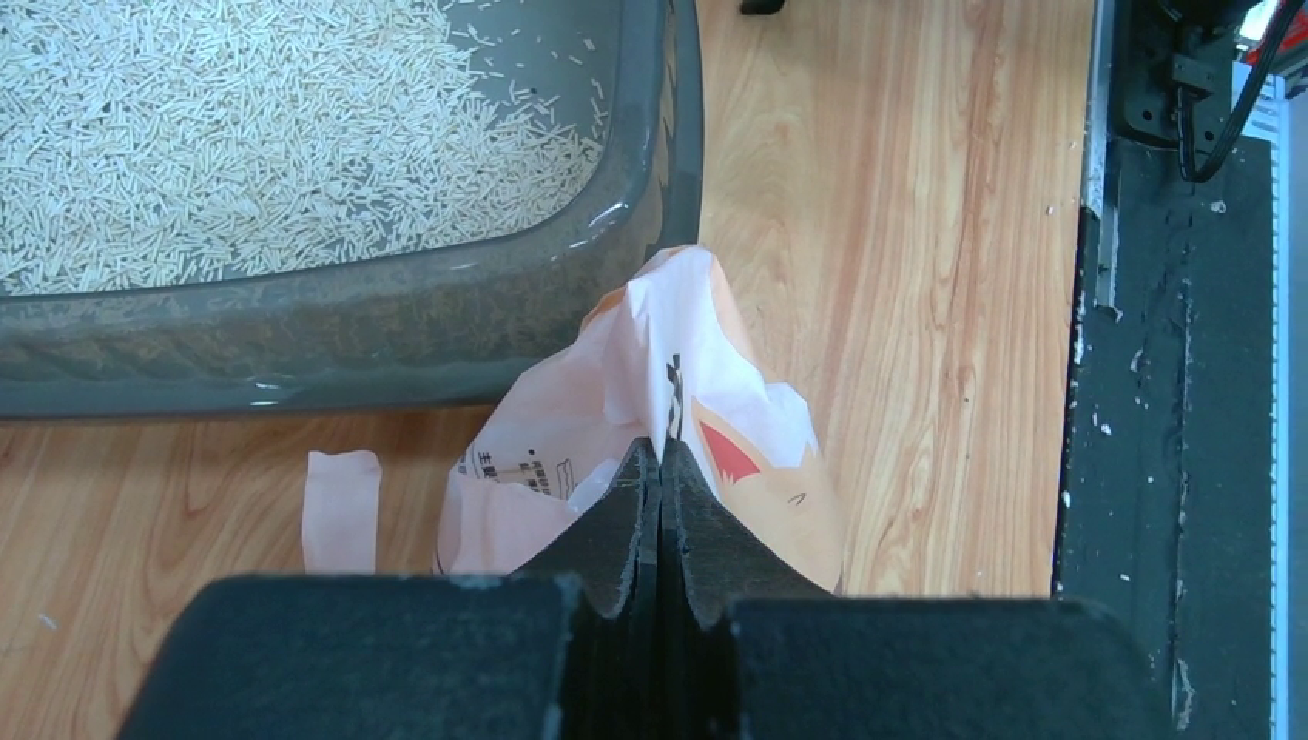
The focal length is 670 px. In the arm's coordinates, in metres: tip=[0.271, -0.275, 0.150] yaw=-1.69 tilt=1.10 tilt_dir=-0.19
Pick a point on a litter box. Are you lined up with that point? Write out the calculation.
Litter box: at (406, 330)
Spot straight below the gripper: (615, 484)
Offset right in the picture ≈ -0.068 m
Offset up in the picture ≈ 0.039 m
Picture right, in the arm's axes = (cos(yaw), sin(yaw)) = (cos(-1.69), sin(-1.69)) = (-0.119, -0.993)
Picture up, in the arm's axes = (-sin(yaw), cos(yaw)) = (0.993, -0.119)
Move = offset right · picture right + offset up · picture up = -0.068 · (-0.119, -0.993) + 0.039 · (0.993, -0.119) = (0.047, 0.063) m
Goal = tip + move = (0.271, -0.275) + (0.047, 0.063) = (0.318, -0.212) m
Length of the move = √(0.047² + 0.063²) = 0.079 m
Lined up (within 0.02 m)? 0.079 ≥ 0.02, so no
